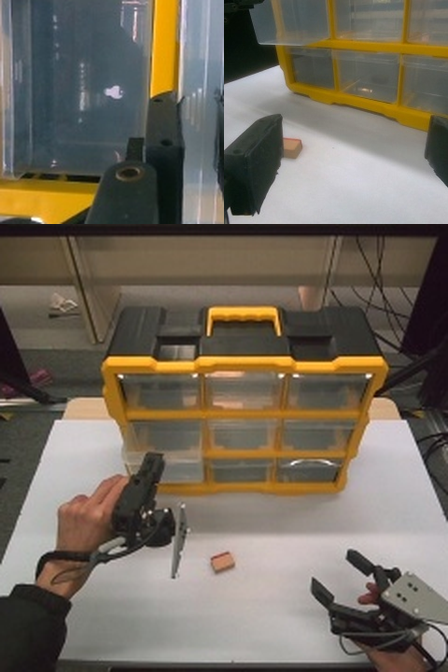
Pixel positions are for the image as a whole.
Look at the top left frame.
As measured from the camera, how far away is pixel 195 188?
93 millimetres

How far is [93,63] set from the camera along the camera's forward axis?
0.187 metres

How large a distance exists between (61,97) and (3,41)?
0.041 metres

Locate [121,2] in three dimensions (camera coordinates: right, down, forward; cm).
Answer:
(0.5, -5.8, 17.8)

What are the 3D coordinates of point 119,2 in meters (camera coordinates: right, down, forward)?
(0.004, -0.058, 0.179)

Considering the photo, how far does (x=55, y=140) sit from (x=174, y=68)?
0.078 meters

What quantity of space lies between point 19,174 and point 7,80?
0.168 feet

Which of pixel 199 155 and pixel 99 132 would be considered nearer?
pixel 199 155

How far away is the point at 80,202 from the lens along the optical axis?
0.185m

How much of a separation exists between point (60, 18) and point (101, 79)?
3.9 cm

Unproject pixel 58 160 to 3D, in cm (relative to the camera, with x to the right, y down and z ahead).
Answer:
(-2.9, 2.7, 20.0)

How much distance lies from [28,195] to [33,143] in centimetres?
2.8

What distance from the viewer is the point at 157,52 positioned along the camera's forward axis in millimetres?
170

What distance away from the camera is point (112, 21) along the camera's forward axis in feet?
0.594

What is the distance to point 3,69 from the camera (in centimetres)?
18.2

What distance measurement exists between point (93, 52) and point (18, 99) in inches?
1.82

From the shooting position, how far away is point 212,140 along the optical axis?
0.091 meters

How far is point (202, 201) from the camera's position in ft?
0.303

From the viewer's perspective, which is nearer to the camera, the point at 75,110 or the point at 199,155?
the point at 199,155

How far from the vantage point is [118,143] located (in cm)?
19.1
